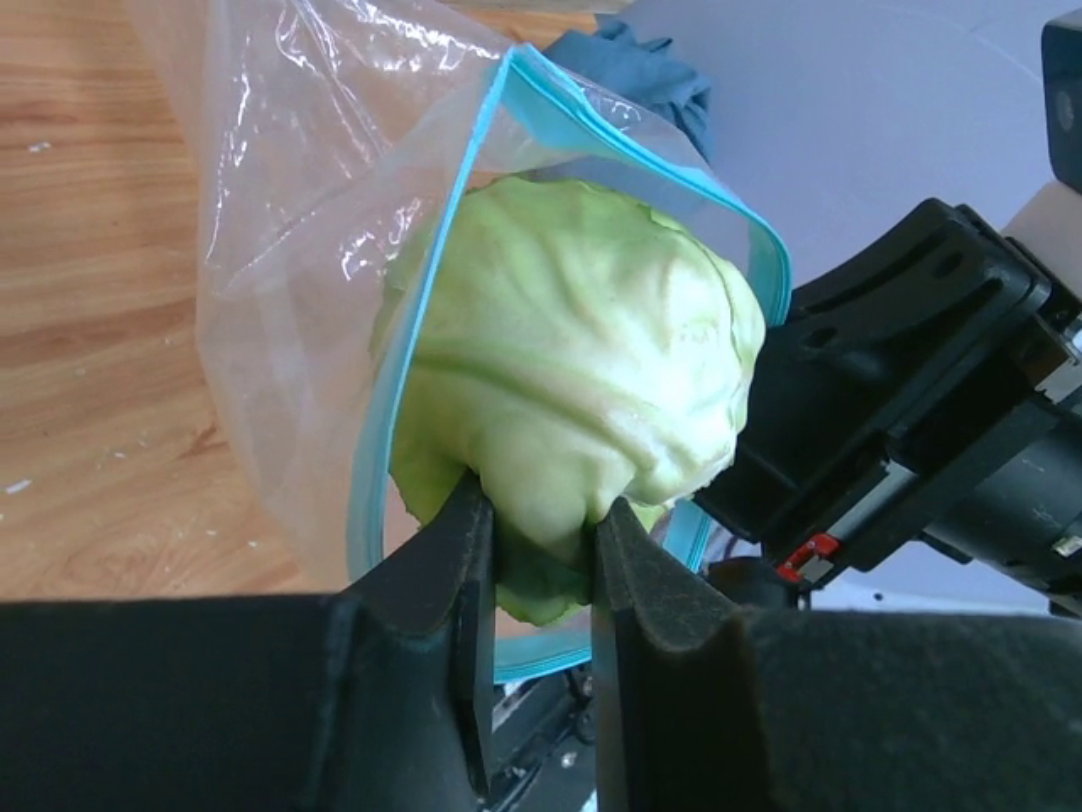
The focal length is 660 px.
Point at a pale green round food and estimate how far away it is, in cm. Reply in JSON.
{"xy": [575, 347], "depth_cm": 12.1}
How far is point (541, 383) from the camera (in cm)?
11.8
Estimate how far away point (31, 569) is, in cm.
26.5
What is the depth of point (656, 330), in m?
0.125
